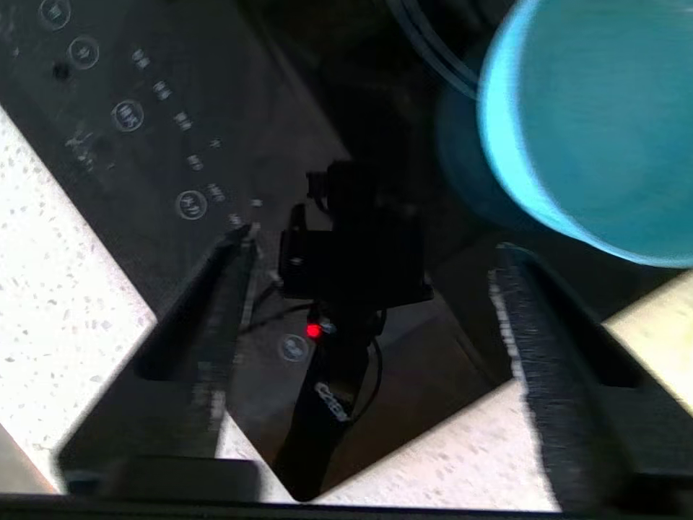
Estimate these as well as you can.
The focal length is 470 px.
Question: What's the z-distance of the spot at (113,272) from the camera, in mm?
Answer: 213 mm

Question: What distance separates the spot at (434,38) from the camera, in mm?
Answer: 203 mm

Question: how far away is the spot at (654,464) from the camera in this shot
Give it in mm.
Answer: 66 mm

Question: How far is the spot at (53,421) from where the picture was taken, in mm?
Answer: 219 mm

